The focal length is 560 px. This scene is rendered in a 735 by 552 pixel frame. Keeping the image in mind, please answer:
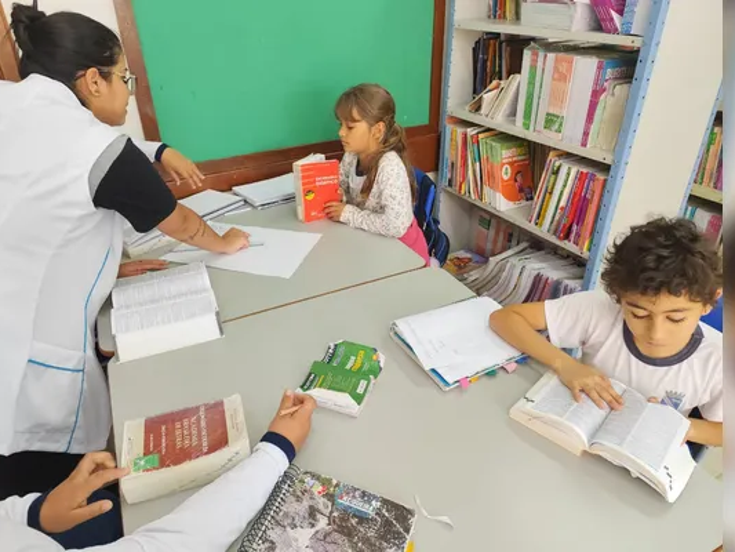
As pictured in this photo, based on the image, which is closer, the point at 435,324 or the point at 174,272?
the point at 435,324

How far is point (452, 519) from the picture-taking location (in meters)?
0.77

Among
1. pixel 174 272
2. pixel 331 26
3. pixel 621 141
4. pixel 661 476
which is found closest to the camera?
pixel 661 476

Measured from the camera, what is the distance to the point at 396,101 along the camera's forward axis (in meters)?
2.22

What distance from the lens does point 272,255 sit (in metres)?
1.51

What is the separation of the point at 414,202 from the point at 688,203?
35.6 inches

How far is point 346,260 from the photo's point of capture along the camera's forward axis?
4.90 ft

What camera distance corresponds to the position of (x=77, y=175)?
1021 millimetres

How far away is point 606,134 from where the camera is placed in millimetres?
1697

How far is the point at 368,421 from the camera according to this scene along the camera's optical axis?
945 millimetres

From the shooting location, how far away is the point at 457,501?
0.80m

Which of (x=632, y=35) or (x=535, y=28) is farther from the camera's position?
(x=535, y=28)

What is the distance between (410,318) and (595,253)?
977 mm

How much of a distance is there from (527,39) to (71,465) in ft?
6.68

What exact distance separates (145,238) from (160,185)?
49 cm

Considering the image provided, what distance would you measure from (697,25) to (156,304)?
1514 mm

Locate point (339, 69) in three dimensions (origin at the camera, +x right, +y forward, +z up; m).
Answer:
(-0.10, 2.05, 0.76)

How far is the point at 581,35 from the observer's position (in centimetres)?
163

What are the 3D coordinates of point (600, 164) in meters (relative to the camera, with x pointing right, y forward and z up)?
(0.76, 1.84, 0.36)

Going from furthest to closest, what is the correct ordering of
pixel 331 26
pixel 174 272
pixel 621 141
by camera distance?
pixel 331 26, pixel 621 141, pixel 174 272

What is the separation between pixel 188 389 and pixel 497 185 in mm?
1550

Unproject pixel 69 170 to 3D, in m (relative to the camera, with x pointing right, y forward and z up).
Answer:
(-0.55, 1.02, 0.19)

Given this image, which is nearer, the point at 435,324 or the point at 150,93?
the point at 435,324
